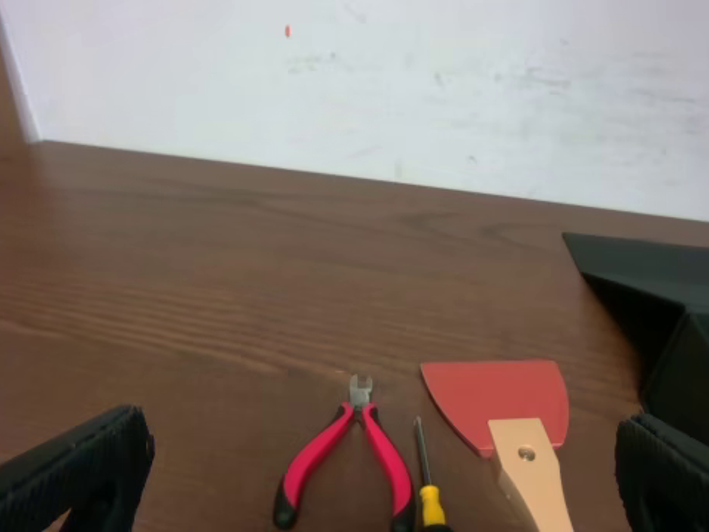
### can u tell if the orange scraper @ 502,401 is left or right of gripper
Right, judging by the image.

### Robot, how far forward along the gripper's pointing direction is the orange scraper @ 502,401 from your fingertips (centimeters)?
16.8 cm along the approach axis.

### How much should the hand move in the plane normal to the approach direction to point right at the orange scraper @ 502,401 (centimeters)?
You'd move 7.5 cm right and 14.1 cm down.

